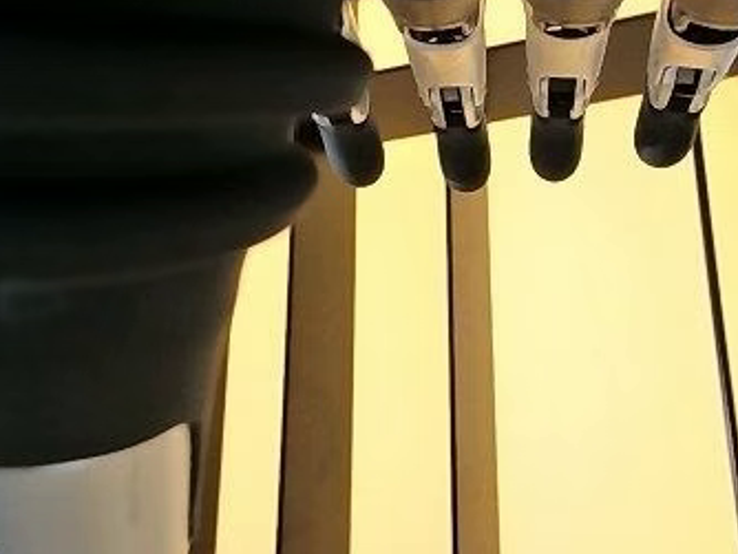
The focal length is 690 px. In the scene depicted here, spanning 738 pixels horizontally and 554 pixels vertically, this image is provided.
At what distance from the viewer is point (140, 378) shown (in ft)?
0.230

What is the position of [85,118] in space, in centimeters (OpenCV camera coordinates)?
(-2.1, -1.1, 5.7)

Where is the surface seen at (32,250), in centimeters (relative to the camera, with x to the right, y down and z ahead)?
(-2.5, -0.2, 5.7)

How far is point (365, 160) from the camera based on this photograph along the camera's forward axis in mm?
179

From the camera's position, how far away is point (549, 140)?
0.556ft

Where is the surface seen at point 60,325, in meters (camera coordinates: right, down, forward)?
(-0.025, 0.004, 0.062)

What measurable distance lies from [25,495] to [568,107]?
13.5cm

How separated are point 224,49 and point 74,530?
4.6 cm

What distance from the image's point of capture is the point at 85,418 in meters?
0.067

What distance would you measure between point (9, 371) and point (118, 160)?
20 mm

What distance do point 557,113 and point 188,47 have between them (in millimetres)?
118

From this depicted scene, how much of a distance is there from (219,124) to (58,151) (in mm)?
14

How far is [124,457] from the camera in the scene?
0.233 feet

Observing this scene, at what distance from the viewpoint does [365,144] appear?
0.574ft

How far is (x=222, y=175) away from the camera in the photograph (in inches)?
2.72

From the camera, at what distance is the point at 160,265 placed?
0.219ft

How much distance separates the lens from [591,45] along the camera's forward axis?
13.5 centimetres
